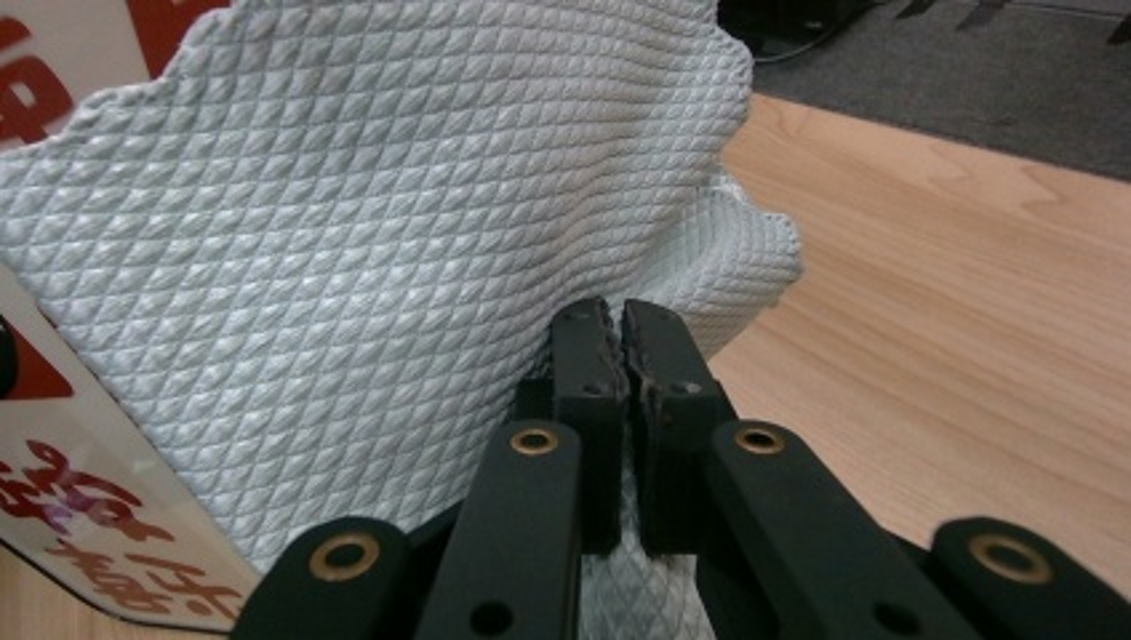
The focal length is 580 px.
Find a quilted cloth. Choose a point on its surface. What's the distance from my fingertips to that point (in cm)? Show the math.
Where the fingertips would meet: at (609, 364), depth ≈ 11.2 cm
Quilted cloth: at (313, 220), depth ≈ 7.9 cm
Forward = object depth - fingertip depth = 7.9 - 11.2 = -3.3 cm
Right of the fingertips ≈ -4.3 cm
Down from the fingertips ≈ -2.2 cm
Distance = √(forward² + right² + down²) = √((-3.3)² + (-4.3)² + (-2.2)²) = 5.8 cm
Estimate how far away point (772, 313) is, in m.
0.27
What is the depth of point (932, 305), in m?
0.24
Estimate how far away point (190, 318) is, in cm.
7.5
